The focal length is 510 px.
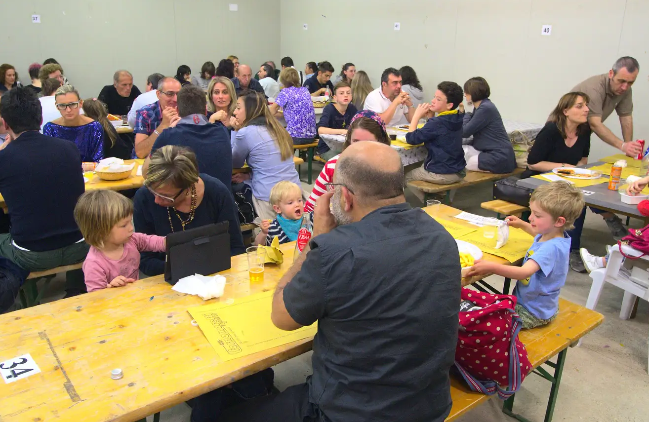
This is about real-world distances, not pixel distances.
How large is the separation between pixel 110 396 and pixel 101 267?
1009 mm

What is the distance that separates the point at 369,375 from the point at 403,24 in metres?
8.32

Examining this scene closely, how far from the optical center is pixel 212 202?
2.78 metres

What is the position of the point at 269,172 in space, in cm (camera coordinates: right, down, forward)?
(-44, -31, 416)

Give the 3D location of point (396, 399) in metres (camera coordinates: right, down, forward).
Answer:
(0.22, 0.56, 1.54)

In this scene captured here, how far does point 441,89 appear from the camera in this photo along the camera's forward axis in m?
4.75

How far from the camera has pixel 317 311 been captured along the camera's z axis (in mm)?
1522

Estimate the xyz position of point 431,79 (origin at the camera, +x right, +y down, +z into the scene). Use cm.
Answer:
(178, -219, 853)

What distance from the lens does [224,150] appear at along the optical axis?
383 cm

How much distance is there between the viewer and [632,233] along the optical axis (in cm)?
307

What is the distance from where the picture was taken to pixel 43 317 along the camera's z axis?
1880 mm

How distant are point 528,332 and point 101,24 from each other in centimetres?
977

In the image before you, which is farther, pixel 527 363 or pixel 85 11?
pixel 85 11

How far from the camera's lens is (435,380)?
63.0 inches

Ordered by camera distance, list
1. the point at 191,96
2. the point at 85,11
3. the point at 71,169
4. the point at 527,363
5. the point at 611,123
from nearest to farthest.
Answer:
the point at 527,363
the point at 71,169
the point at 191,96
the point at 611,123
the point at 85,11

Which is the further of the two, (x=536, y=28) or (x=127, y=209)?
(x=536, y=28)

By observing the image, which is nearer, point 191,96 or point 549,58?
point 191,96

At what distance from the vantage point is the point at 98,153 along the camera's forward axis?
174 inches

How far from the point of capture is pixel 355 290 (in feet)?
4.81

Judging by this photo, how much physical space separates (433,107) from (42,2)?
25.3ft

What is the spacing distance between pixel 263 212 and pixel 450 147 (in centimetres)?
198

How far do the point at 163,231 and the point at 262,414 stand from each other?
49.3 inches

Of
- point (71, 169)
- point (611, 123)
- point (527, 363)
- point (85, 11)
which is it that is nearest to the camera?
point (527, 363)
